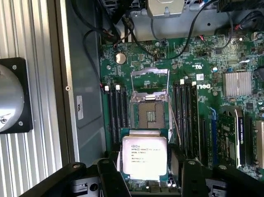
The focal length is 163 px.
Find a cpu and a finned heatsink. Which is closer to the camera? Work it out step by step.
Cpu: pixel (144, 156), depth ≈ 13.9 cm
Finned heatsink: pixel (237, 84), depth ≈ 28.7 cm
Compare the depths: 13.9 < 28.7
Closer: cpu
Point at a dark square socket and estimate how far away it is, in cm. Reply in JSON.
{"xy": [151, 113], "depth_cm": 30.6}
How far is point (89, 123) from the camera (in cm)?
23.8
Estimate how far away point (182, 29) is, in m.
0.310
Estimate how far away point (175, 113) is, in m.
0.304
